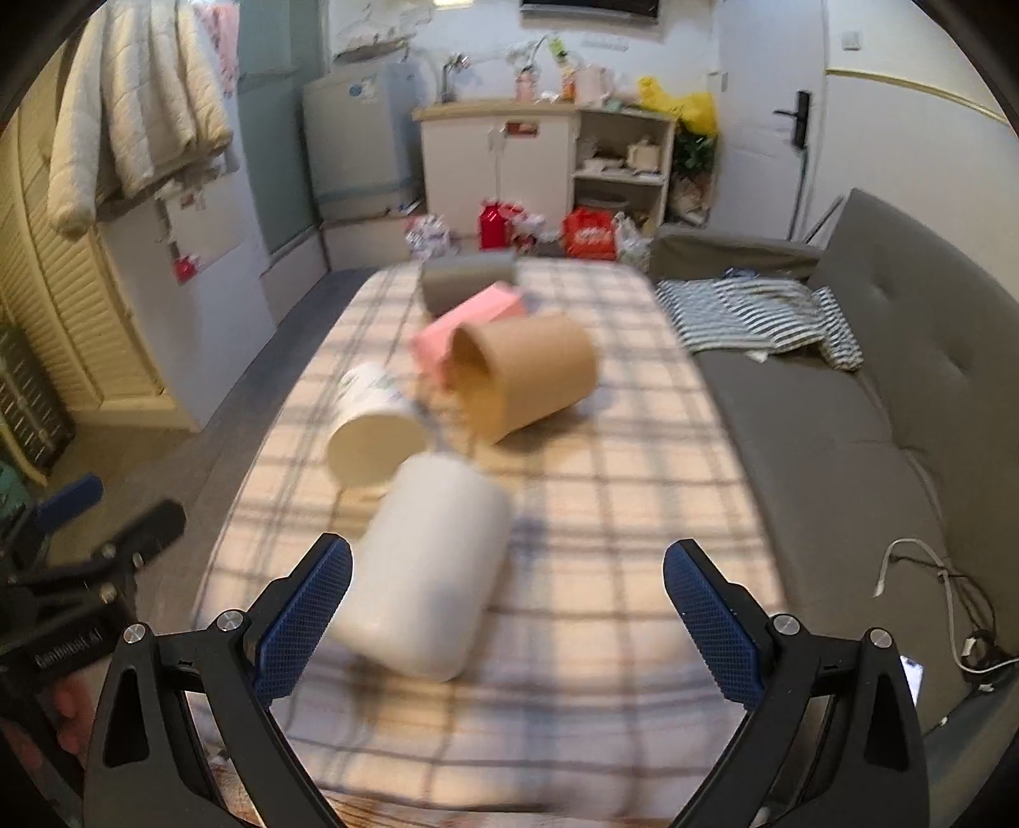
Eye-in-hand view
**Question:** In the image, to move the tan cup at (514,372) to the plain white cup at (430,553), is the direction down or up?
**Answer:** down

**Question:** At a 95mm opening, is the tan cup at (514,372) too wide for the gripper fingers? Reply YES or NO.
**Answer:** NO

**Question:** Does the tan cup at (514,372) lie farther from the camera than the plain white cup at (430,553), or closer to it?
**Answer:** farther

